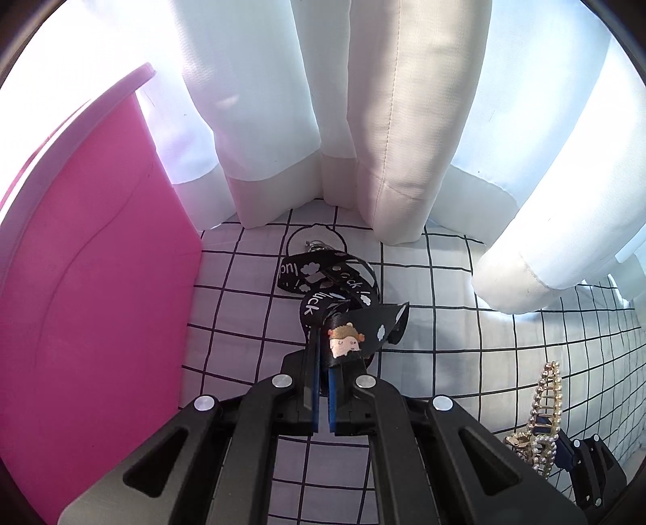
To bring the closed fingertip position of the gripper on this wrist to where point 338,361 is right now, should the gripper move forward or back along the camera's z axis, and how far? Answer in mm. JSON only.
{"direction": "back", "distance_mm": 46}

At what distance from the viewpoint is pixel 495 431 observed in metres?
0.149

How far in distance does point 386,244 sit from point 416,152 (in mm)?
101

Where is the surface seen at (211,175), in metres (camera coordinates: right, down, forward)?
(-0.113, -0.094, 0.219)

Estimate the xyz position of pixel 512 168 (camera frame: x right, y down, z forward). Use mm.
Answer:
(165, -87, 154)

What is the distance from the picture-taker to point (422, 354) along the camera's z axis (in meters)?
0.191

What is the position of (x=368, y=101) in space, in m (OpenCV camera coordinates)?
(0.033, -0.123, 0.149)

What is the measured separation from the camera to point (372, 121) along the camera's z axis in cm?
16.2

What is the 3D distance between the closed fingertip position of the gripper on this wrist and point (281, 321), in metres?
0.088

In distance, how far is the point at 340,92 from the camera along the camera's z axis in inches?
6.20

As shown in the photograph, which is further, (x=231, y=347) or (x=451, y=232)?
(x=451, y=232)

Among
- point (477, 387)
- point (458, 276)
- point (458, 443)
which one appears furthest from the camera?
point (458, 276)

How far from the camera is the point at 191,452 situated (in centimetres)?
4.2

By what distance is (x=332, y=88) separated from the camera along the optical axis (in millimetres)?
155

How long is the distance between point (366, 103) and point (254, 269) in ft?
0.587

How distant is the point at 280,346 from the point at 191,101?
0.732 feet

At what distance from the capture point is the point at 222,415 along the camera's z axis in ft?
0.208

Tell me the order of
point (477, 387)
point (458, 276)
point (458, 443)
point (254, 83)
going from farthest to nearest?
point (458, 276) > point (477, 387) > point (254, 83) > point (458, 443)

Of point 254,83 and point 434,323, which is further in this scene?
point 434,323

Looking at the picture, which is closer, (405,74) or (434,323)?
(405,74)

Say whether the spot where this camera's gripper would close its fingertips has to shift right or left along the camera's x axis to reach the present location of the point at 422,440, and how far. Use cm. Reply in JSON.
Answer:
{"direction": "right", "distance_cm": 3.1}

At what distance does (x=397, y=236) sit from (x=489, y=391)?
0.586 feet

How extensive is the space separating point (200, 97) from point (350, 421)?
0.730 feet

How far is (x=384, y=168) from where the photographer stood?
193 millimetres

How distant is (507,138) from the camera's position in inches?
5.18

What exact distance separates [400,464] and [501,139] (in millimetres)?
213

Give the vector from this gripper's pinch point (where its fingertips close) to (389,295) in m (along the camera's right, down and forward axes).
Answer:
(0.060, -0.011, 0.087)
